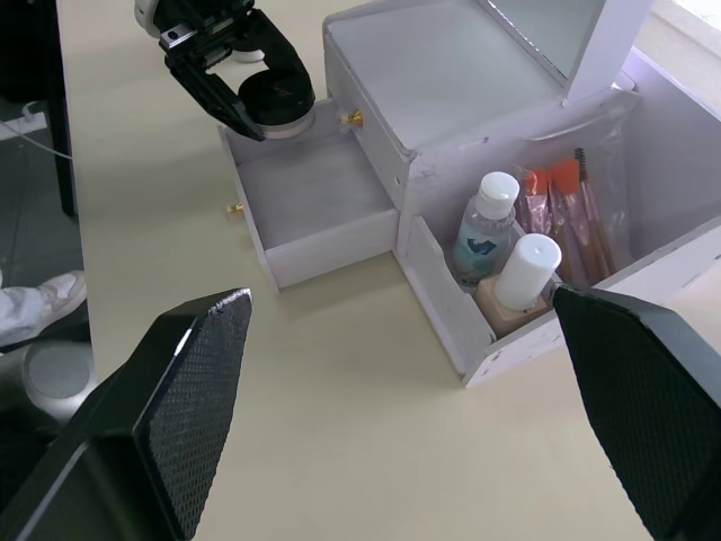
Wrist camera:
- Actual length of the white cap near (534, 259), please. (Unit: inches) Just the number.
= 1.9
